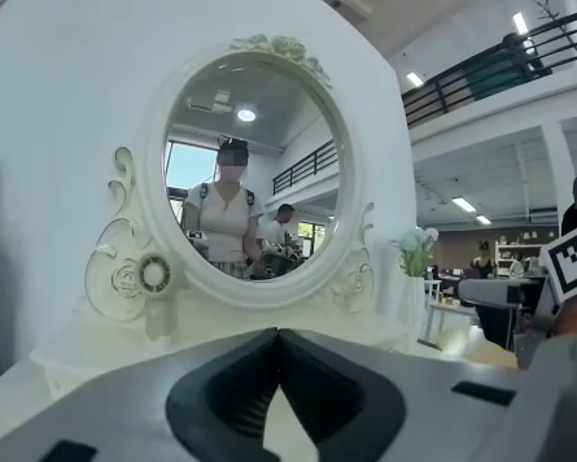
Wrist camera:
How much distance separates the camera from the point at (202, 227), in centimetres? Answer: roughly 38.0 centimetres
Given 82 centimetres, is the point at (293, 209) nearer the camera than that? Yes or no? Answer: yes
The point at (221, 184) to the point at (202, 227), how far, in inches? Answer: roughly 4.1 inches
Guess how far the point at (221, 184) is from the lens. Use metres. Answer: roughly 0.410 metres
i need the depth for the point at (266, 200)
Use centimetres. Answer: roughly 46.2 centimetres
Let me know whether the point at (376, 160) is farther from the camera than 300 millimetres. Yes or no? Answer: yes
